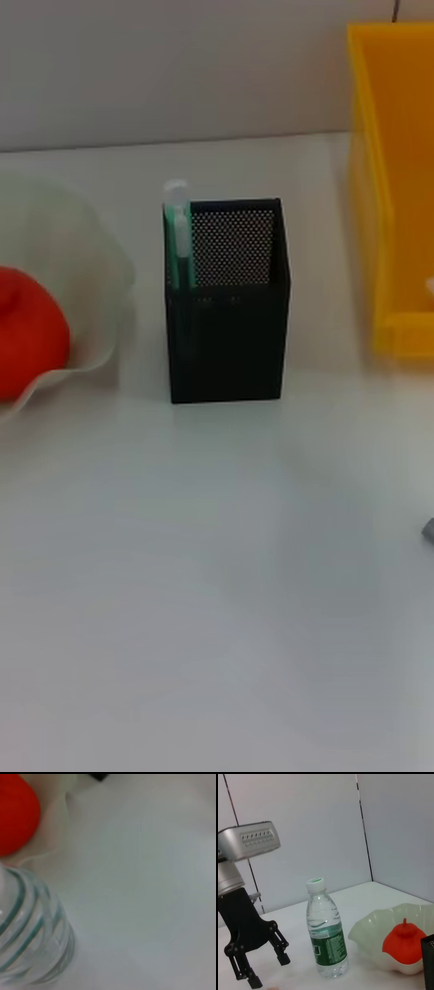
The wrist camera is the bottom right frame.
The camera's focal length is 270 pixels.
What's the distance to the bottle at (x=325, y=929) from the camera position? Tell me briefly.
The bottle at (x=325, y=929) is at a depth of 46.3 cm.
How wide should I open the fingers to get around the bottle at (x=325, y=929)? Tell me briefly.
The bottle at (x=325, y=929) is roughly 5.7 cm across.
